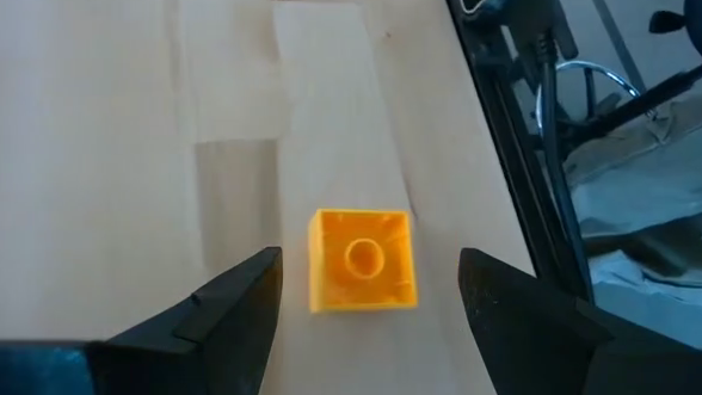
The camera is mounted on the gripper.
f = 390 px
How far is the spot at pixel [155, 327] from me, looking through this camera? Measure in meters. 0.061
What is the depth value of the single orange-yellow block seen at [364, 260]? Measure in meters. 0.129
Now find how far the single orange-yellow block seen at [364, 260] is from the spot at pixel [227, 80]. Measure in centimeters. 9.6
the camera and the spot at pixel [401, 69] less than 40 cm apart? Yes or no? Yes.
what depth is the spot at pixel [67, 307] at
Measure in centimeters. 12.0
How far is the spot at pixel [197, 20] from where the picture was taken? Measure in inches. 6.5
